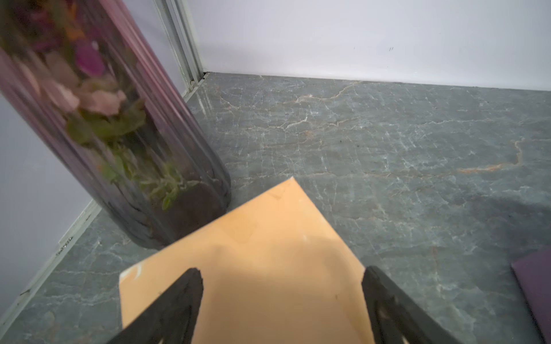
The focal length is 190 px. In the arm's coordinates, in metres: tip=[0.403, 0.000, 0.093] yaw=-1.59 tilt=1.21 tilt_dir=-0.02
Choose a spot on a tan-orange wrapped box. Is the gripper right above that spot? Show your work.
Tan-orange wrapped box: pixel (253, 238)
Where the gripper would land: (278, 288)
Gap right in the picture ≈ -0.017 m
Gap up in the picture ≈ 0.027 m
Picture right, in the arm's axes = (cos(yaw), sin(yaw)) = (cos(-1.59), sin(-1.59)) = (-0.019, -1.000)
Picture up, in the arm's axes = (-sin(yaw), cos(yaw)) = (1.000, -0.019)
Move = gap right · picture right + gap up · picture up = -0.017 · (-0.019, -1.000) + 0.027 · (1.000, -0.019) = (0.027, 0.016) m
Target = tip + move = (0.403, 0.000) + (0.027, 0.016) = (0.430, 0.016) m
Length of the move = √(0.027² + 0.016²) = 0.031 m
Lined up (within 0.02 m)? 0.031 ≥ 0.02, so no
